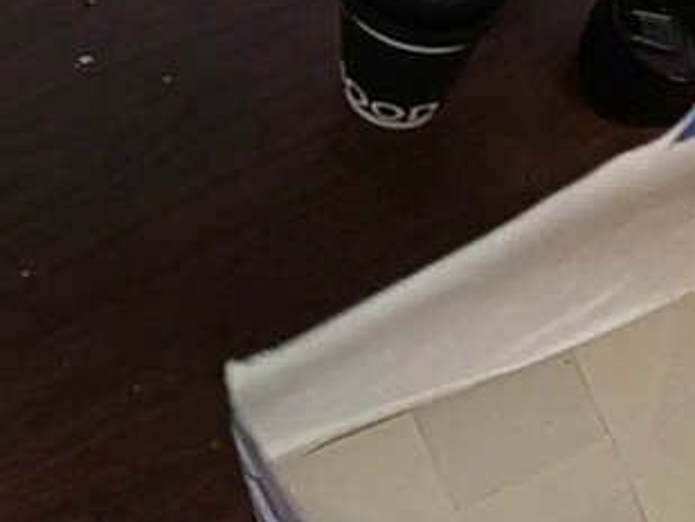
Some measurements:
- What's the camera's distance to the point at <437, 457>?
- 37.9 centimetres
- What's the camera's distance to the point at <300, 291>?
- 40.2 centimetres
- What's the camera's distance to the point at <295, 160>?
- 42.8 centimetres
